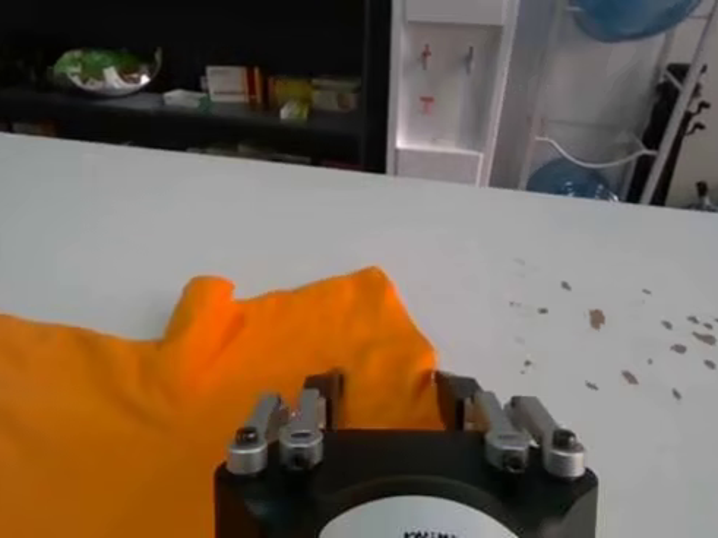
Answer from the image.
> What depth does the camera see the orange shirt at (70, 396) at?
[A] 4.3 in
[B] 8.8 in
B
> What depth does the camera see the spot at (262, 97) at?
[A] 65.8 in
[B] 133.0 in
A
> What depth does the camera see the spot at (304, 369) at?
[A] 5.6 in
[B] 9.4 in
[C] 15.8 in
B
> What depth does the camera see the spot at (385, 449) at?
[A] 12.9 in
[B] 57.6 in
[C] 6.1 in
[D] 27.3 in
C
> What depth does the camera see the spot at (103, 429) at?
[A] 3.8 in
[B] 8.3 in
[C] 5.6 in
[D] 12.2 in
B
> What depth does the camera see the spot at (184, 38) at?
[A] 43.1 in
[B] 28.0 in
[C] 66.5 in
C
